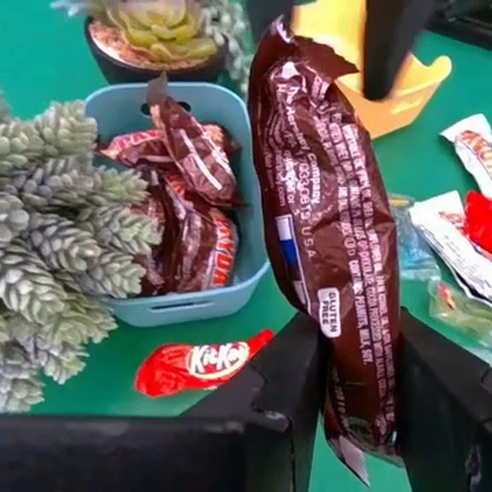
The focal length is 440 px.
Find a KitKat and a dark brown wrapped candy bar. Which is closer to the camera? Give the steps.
KitKat: pixel (198, 362), depth ≈ 23.4 cm
Dark brown wrapped candy bar: pixel (321, 205), depth ≈ 8.5 cm
Compare the depths: 8.5 < 23.4
Answer: dark brown wrapped candy bar
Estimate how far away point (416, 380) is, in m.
0.078
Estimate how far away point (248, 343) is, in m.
0.251
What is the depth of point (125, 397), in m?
0.245
